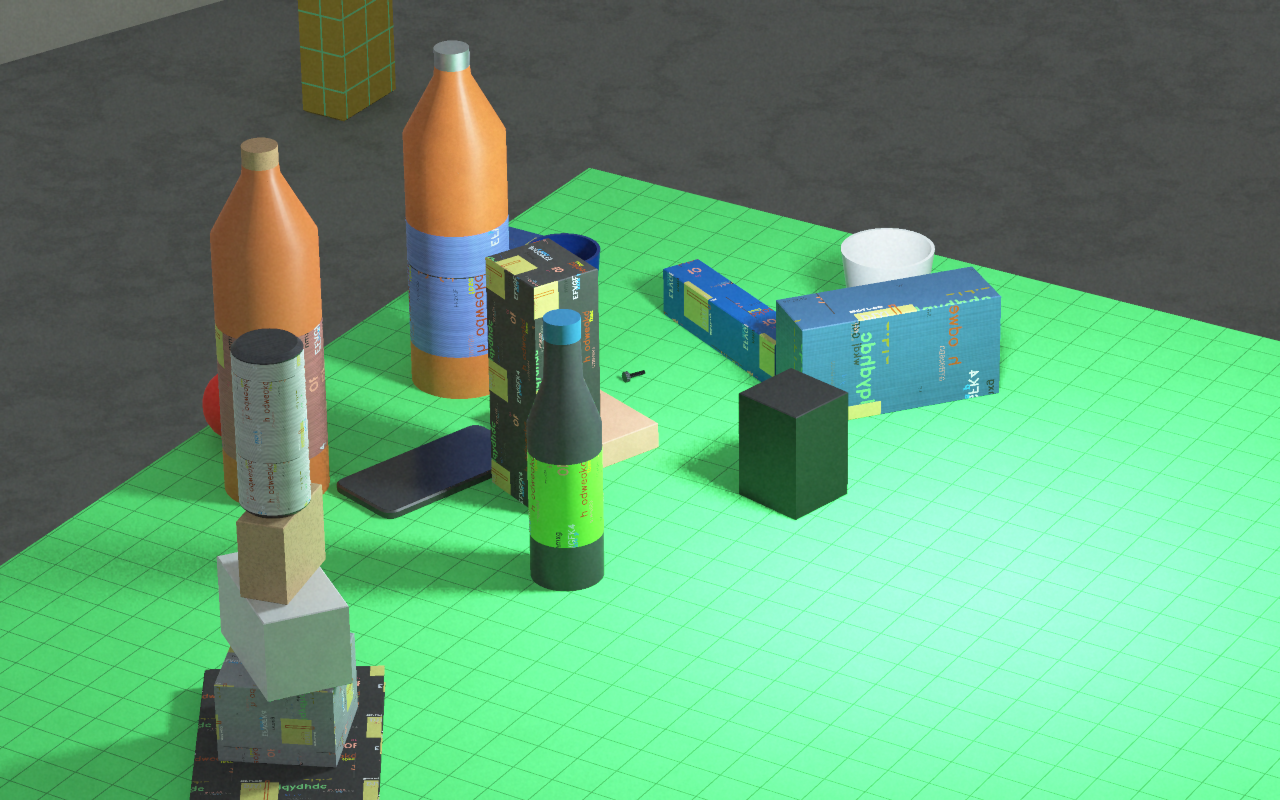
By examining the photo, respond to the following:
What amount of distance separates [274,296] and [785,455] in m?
0.437

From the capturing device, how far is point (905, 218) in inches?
250.35

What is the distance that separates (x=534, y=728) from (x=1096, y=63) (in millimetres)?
3223

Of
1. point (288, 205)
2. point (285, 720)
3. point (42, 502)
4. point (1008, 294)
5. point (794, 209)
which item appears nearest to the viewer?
point (285, 720)

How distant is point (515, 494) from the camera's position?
4.058 m

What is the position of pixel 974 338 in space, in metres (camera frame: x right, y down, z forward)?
(0.286, -0.053, 4.184)

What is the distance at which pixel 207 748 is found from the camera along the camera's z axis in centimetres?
368.6

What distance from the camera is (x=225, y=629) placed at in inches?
145.37

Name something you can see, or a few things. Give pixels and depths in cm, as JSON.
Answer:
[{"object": "bottle", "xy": [452, 225], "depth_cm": 414.5}]

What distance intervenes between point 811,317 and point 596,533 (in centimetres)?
34.1

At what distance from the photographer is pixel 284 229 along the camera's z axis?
394.9 centimetres

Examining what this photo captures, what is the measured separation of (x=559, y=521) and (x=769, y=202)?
8.366 ft

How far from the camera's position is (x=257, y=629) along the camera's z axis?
3603 mm

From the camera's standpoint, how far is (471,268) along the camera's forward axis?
416.6cm

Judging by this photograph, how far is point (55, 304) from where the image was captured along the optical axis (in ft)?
20.231

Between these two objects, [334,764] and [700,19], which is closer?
[334,764]

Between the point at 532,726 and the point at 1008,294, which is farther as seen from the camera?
the point at 1008,294

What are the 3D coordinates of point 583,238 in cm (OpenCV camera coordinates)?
(-4.9, -14.0, 425.2)
